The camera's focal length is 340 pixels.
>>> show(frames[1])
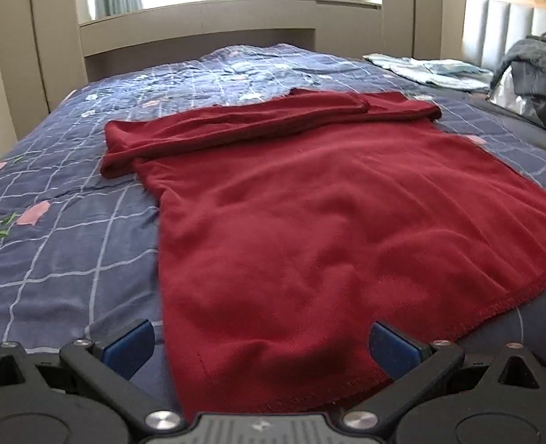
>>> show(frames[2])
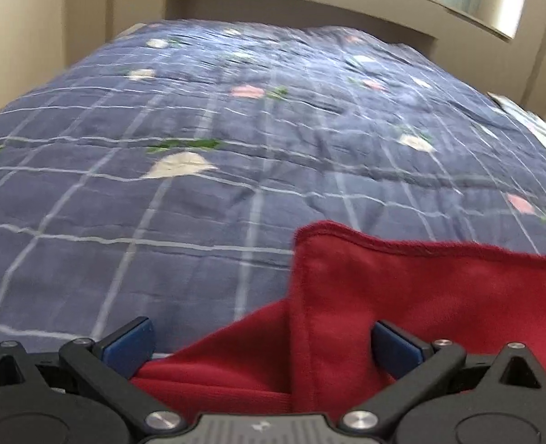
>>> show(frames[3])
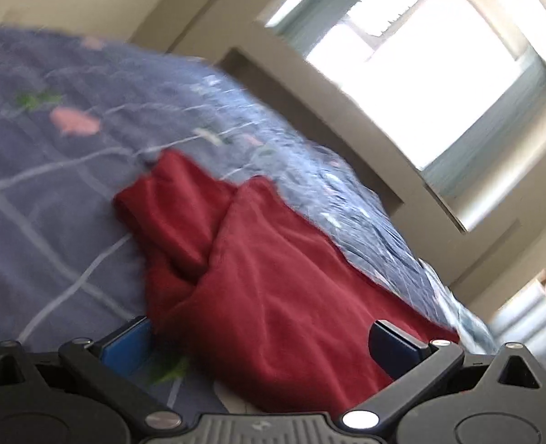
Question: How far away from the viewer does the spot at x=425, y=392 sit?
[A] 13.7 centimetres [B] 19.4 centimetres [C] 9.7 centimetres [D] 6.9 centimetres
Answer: [D]

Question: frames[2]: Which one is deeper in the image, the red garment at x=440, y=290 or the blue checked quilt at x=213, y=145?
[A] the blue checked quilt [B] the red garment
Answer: [A]

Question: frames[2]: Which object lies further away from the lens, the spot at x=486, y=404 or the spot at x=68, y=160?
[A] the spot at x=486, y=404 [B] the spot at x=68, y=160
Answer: [B]

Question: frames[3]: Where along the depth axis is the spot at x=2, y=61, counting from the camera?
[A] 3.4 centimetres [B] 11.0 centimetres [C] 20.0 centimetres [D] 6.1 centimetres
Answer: [C]

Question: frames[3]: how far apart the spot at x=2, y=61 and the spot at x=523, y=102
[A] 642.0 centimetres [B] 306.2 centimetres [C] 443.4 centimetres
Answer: [B]

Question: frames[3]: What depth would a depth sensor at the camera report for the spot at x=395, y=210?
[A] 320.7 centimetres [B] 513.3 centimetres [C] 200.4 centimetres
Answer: [C]

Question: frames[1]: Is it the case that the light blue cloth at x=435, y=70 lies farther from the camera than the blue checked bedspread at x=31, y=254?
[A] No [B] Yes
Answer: [B]

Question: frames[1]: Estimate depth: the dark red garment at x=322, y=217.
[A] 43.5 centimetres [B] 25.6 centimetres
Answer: [B]

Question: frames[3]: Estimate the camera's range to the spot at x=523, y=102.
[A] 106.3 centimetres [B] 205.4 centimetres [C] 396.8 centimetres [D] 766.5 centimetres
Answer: [B]

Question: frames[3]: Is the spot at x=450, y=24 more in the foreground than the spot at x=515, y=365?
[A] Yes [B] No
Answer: [B]

